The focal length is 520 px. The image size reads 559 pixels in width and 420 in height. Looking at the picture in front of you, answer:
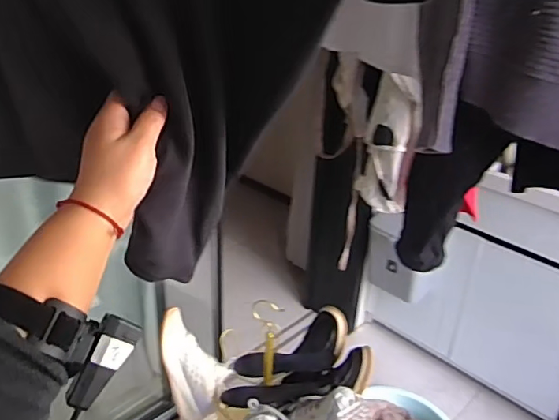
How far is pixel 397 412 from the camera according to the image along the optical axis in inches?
61.31

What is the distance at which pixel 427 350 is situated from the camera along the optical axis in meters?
2.146

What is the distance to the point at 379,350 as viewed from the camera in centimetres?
226.5

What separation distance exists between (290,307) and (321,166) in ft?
2.814

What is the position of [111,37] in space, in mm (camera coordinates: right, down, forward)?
(-122, -125, 379)

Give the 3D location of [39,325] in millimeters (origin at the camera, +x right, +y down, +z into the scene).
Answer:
(-156, 75, 335)

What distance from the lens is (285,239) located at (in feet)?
8.927

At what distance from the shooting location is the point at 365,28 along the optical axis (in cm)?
112.3

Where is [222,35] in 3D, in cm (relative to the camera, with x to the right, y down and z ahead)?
(-4.2, -12.9, 38.8)

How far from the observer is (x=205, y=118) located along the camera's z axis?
17.31 inches

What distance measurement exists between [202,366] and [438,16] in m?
0.778

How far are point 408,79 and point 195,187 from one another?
31.30 inches

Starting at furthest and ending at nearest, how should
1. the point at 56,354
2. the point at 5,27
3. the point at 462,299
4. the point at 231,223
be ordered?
the point at 231,223, the point at 462,299, the point at 5,27, the point at 56,354

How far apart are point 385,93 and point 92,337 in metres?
0.954

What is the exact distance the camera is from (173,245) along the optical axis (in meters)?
0.488

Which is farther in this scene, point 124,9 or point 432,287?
point 432,287

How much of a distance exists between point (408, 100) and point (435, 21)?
37.1 cm

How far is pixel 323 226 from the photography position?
2.085 meters

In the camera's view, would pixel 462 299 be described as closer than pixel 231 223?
Yes

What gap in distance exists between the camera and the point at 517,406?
6.398 feet

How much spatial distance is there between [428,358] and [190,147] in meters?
1.972

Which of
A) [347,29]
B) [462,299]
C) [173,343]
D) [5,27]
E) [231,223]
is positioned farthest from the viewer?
[231,223]

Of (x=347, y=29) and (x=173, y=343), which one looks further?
(x=347, y=29)
